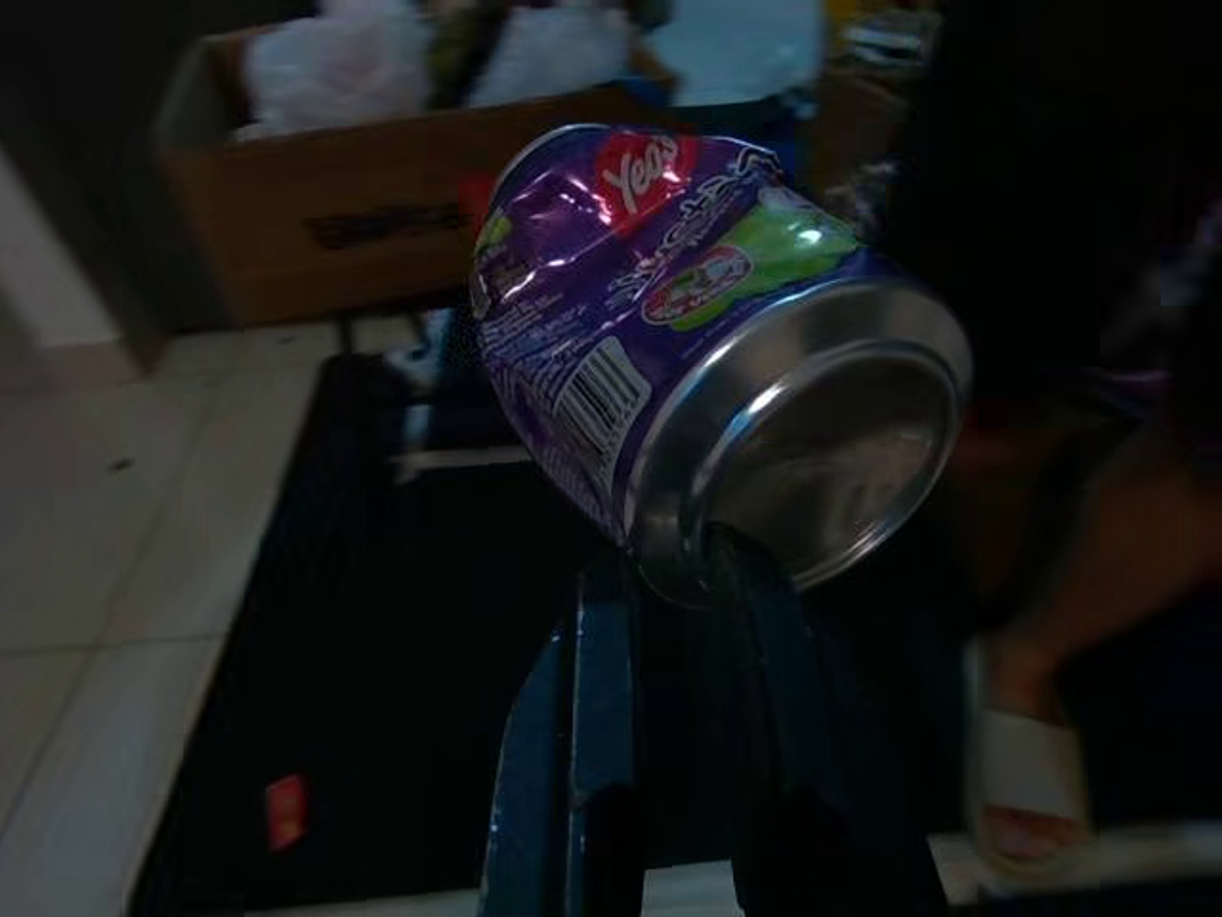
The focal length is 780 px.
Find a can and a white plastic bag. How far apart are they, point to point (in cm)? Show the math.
Can: at (707, 358), depth ≈ 10.0 cm
White plastic bag: at (346, 67), depth ≈ 64.1 cm
Difference across the image ≈ 38.0 cm
Depth difference = 64.1 - 10.0 = 54.1 cm
Total distance = sqrt(difference across the image^2 + depth difference^2) = sqrt(38.0^2 + 54.1^2) = 66.1 cm
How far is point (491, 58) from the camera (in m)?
0.731
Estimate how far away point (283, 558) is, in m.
1.047
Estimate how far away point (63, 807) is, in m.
0.846
